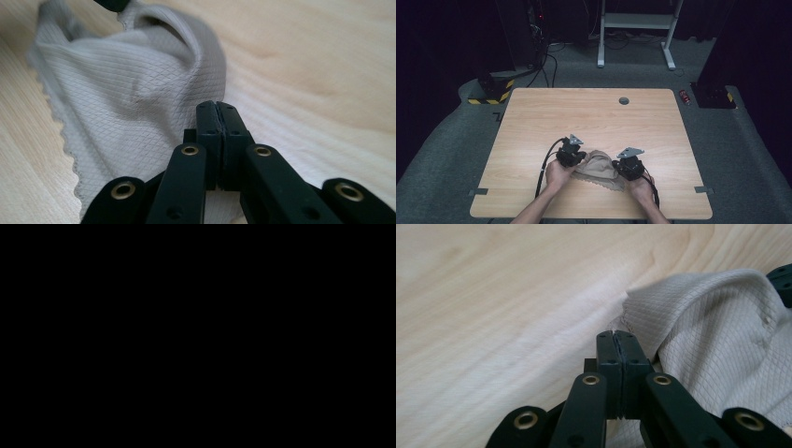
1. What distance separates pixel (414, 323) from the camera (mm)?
138 mm.
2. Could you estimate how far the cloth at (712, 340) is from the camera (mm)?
98 mm.
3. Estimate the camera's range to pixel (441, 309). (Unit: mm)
144 mm.
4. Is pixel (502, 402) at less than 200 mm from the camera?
Yes.
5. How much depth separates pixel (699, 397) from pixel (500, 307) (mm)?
54 mm.
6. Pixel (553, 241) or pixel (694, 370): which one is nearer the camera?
Pixel (694, 370).
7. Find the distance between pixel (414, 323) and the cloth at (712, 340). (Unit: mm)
186 mm.
